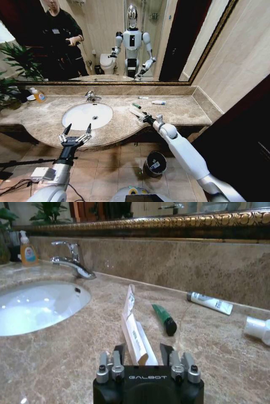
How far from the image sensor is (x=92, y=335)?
0.967 ft

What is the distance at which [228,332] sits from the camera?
0.943ft

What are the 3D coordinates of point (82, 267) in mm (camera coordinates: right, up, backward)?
(-232, 123, -590)

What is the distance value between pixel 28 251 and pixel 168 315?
98.7cm

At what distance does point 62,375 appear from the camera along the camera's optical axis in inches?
8.51

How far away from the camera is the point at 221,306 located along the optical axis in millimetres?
351

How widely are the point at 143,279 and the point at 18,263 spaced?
2.983ft

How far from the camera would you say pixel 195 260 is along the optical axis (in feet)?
1.350

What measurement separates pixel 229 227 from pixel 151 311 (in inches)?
9.97

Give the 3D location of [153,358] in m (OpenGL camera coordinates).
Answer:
(0.028, -0.066, -0.230)

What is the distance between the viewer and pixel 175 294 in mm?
439

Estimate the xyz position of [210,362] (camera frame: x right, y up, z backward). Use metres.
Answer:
(0.124, -0.071, -0.228)

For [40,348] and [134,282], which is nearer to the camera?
[40,348]

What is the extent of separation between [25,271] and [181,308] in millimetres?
830

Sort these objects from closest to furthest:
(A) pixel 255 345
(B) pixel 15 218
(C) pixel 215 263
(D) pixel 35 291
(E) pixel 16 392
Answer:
(E) pixel 16 392
(A) pixel 255 345
(C) pixel 215 263
(D) pixel 35 291
(B) pixel 15 218

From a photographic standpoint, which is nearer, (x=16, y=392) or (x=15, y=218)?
(x=16, y=392)

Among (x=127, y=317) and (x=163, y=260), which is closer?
(x=127, y=317)

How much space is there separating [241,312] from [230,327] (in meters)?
0.079

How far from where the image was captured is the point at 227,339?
271 mm

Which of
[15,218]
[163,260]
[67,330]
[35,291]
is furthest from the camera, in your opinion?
[15,218]

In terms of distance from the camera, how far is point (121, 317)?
0.295 meters

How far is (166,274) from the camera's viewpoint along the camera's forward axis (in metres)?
0.471

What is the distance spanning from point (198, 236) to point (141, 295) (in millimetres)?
209
